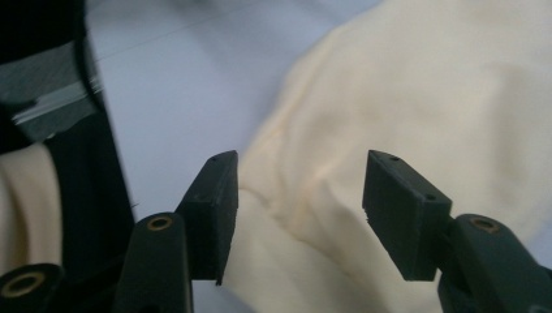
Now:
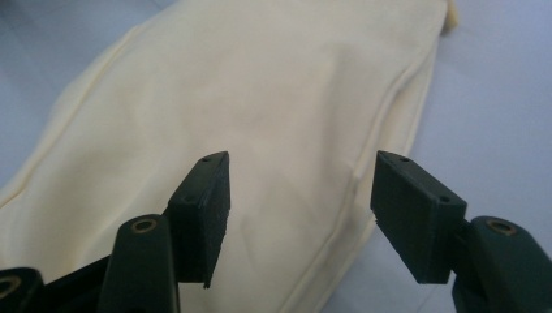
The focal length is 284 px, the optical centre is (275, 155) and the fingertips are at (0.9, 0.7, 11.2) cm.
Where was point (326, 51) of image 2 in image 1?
[492, 69]
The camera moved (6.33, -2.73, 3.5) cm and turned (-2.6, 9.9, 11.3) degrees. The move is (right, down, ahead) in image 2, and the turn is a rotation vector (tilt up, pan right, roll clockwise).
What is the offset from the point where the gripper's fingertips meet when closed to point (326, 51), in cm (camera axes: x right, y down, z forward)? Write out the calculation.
Match in image 1: (492, 69)
Lens distortion: small
Without the rotation = (492, 69) rotated by (2.6, -9.9, -11.3) degrees = (406, 31)
Shift in x = 406 - 326 = 80 px
Pixels from centre = 406 - 275 = 131 px
Depth = (focal length * move right - pixels from centre * move ahead) / shift = (284 * 6.33 - 131 * 3.5) / 80 = (1797.72 - 458.5) / 80 = 1339.22 / 80 = 16.7 cm
Right of the camera = (x - centre x) * depth / focal length = (326 - 275) * 16.7 / 284 = 3.0 cm
Down from the camera = (y - centre y) * depth / focal length = (51 - 155) * 16.7 / 284 = -6.1 cm
Offset = (right, down, depth) - fingertips = (3.0, -6.1, 16.7) - (0.9, 0.7, 11.2) = (2.1, -6.8, 5.5) cm
Between the fingers? no
